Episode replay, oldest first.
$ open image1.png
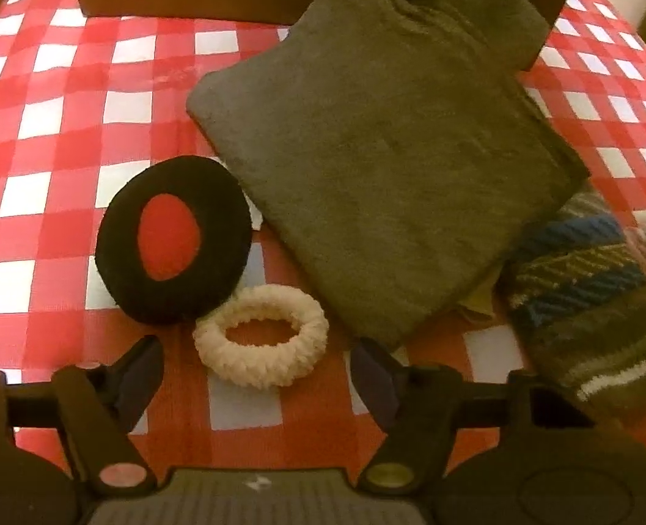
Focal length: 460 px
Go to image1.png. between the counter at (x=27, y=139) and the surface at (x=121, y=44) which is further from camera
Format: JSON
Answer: {"estimate": "surface at (x=121, y=44)"}
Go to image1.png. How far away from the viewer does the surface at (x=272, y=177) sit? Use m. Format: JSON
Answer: {"estimate_m": 0.201}
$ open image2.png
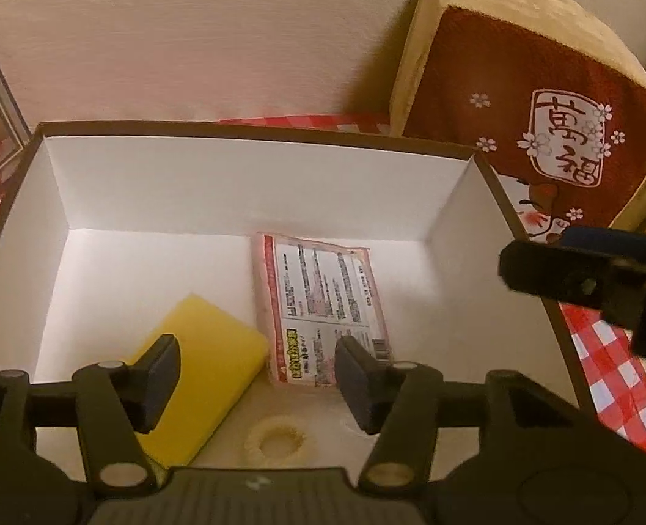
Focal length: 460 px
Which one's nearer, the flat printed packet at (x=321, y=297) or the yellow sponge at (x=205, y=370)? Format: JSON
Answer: {"estimate": "yellow sponge"}
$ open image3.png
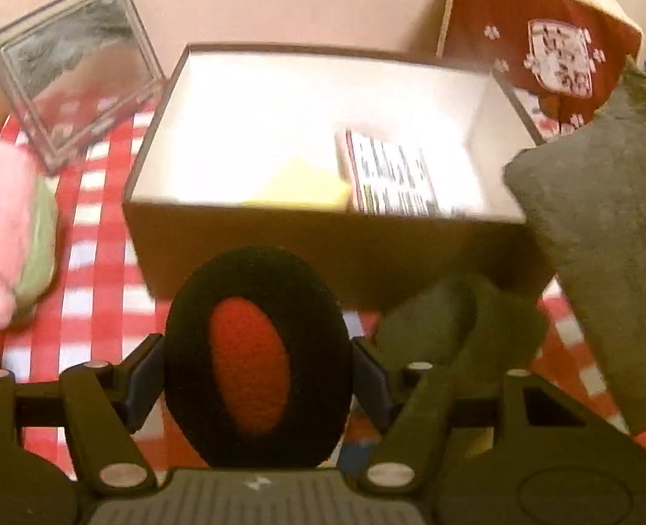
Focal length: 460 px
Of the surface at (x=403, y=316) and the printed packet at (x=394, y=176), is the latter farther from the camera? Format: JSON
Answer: {"estimate": true}
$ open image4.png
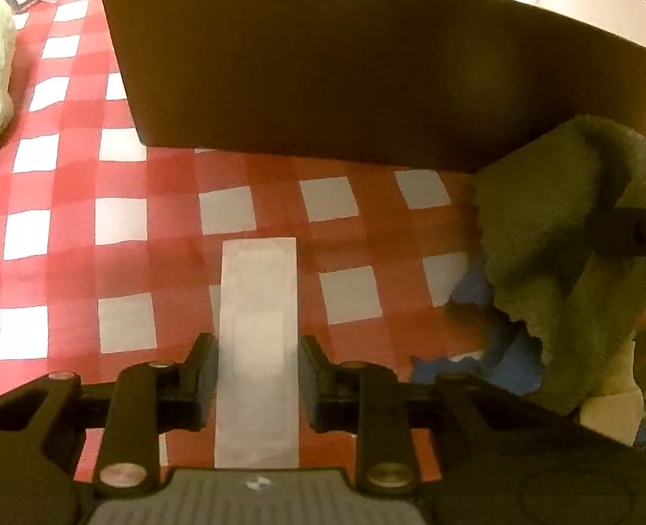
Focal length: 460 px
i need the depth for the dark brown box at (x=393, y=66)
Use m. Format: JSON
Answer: {"estimate_m": 0.193}
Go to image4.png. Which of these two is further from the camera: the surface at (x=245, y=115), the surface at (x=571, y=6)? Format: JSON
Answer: {"estimate": "surface at (x=571, y=6)"}
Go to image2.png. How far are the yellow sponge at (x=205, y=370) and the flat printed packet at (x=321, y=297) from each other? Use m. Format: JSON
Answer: {"estimate_m": 0.116}
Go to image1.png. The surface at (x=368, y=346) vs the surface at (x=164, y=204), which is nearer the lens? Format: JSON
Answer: {"estimate": "surface at (x=368, y=346)"}
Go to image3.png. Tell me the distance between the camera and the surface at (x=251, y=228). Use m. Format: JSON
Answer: {"estimate_m": 0.296}
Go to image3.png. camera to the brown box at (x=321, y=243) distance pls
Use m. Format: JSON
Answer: {"estimate_m": 0.309}
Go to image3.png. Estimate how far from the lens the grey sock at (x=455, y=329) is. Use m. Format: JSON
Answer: {"estimate_m": 0.301}
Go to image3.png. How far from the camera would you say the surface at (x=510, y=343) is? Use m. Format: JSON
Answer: {"estimate_m": 0.293}
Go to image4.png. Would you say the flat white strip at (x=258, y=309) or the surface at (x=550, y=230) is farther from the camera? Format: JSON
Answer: {"estimate": "surface at (x=550, y=230)"}
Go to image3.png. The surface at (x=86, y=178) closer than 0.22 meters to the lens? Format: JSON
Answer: {"estimate": false}
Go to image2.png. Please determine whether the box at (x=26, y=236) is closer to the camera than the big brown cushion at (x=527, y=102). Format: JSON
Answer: {"estimate": true}
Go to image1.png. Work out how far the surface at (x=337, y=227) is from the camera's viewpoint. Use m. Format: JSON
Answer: {"estimate_m": 0.187}
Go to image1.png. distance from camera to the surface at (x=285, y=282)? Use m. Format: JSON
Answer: {"estimate_m": 0.198}
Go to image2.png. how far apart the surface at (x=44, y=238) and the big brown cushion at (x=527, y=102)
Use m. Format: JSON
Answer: {"estimate_m": 0.388}
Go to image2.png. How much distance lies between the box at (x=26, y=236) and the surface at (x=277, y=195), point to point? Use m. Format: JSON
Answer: {"estimate_m": 0.195}
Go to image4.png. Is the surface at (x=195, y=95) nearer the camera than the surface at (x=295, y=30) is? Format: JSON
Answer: {"estimate": false}
